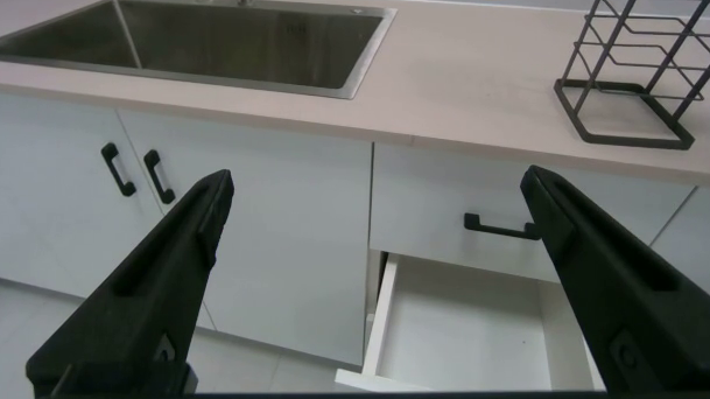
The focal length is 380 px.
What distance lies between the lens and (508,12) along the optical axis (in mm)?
857

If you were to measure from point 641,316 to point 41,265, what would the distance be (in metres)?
1.218

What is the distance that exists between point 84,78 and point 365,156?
44.1cm

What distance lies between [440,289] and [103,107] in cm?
66.3

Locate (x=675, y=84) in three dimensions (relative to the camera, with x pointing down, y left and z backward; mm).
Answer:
(-173, -484, -580)

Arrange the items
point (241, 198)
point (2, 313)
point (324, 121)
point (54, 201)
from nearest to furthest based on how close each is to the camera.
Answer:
1. point (324, 121)
2. point (241, 198)
3. point (54, 201)
4. point (2, 313)

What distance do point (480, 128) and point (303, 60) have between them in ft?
1.811

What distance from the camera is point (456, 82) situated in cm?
57.1

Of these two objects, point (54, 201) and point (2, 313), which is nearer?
point (54, 201)

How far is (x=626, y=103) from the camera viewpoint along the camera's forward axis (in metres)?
0.517

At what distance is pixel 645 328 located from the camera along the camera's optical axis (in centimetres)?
7.8

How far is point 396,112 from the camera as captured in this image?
0.499m

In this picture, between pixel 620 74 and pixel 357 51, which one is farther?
pixel 357 51

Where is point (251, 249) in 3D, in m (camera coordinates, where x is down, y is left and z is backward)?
(0.091, 0.191, -0.698)

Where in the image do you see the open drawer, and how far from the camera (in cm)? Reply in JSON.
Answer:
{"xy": [471, 328], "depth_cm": 71.7}

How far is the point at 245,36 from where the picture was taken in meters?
0.889

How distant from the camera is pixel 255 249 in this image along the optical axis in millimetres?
694

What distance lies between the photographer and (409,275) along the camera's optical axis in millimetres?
791
